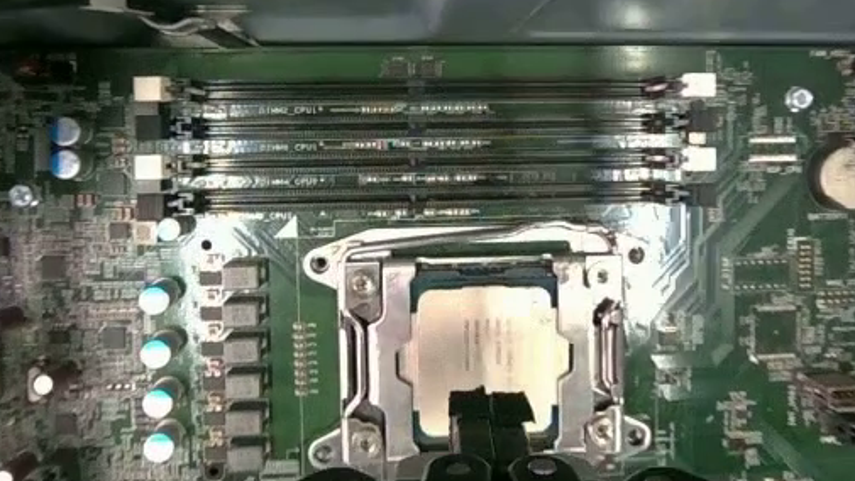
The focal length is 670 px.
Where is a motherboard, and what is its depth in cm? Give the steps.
Position in the image: (209, 276)
Endpoints: (416, 50), (420, 460)
Span in pixels = sqrt((420 - 416)^2 + (460 - 50)^2) = 410 px
True span: about 12.0 cm
Distance from the camera = focal length * true span / span in pixels = 670 * 12.0 / 410 = 19.6 cm
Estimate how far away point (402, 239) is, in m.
0.195
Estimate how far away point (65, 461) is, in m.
0.190
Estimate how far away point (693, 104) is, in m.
0.189
